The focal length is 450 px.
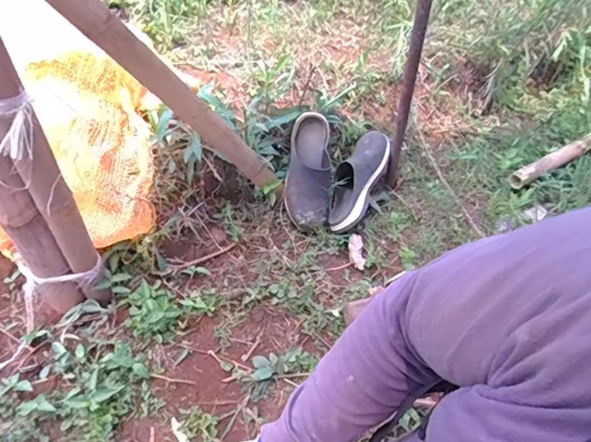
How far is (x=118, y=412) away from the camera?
758 mm

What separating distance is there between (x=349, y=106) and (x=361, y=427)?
906mm

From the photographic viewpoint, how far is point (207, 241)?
994mm

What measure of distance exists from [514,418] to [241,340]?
0.712 meters

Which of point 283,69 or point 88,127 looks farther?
point 283,69

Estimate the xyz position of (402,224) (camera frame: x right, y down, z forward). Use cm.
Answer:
(25.3, 0.7, 105.8)

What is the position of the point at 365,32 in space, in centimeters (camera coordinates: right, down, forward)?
(21.1, -57.2, 135.3)

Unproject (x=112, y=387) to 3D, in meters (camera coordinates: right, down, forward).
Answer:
(-0.318, 0.290, 0.778)

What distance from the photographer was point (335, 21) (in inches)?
55.73

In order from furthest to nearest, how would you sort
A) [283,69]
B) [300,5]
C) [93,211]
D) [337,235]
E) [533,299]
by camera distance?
[300,5], [283,69], [337,235], [93,211], [533,299]

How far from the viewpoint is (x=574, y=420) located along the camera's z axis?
0.560ft

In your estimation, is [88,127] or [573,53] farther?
[573,53]

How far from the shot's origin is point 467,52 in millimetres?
1334

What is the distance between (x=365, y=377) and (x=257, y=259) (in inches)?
23.53

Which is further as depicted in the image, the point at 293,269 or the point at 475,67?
the point at 475,67

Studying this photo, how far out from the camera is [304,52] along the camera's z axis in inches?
46.02

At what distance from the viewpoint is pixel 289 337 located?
2.838ft

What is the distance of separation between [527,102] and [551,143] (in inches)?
7.97

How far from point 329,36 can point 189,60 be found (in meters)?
0.426

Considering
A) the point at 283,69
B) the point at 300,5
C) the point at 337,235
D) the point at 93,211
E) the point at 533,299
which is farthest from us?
the point at 300,5

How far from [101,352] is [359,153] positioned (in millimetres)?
663

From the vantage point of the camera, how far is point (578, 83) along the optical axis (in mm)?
1471

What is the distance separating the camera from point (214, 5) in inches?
58.03
